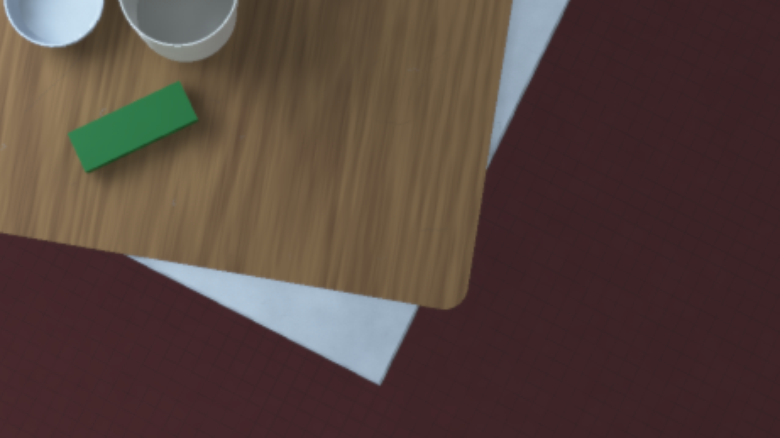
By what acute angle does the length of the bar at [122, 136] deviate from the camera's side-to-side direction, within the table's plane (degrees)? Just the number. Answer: 26
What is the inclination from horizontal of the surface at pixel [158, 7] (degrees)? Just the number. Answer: 0
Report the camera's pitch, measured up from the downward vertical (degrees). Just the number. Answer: 5
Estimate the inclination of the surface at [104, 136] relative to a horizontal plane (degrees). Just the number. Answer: 0
